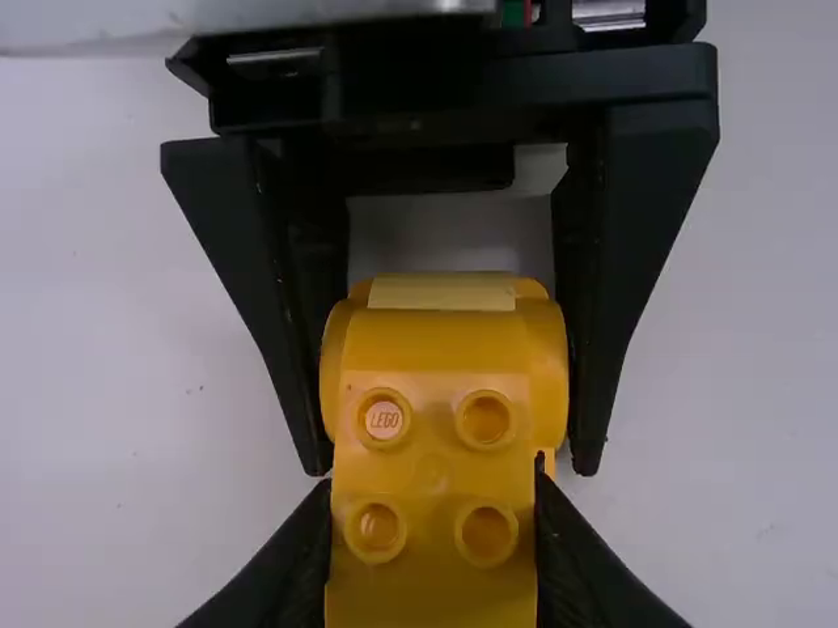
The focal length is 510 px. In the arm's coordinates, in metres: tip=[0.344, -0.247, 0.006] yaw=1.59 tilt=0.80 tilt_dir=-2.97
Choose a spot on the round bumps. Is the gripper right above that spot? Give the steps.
Round bumps: pixel (487, 420)
Where the gripper would land: (432, 504)
Offset right in the image ≈ 0.011 m
Offset up in the image ≈ 0.013 m
Image right, in the arm's axes = (cos(yaw), sin(yaw)) = (cos(1.59), sin(1.59)) = (-0.019, 1.000)
Image up, in the arm's axes = (-sin(yaw), cos(yaw)) = (-1.000, -0.019)
Move = offset right · image right + offset up · image up = 0.011 · (-0.019, 1.000) + 0.013 · (-1.000, -0.019) = (-0.013, 0.011) m
Goal = tip + move = (0.344, -0.247) + (-0.013, 0.011) = (0.331, -0.236) m
Length of the move = √((-0.013)² + 0.011²) = 0.017 m
Lined up (within 0.02 m)? 0.017 < 0.02, so yes
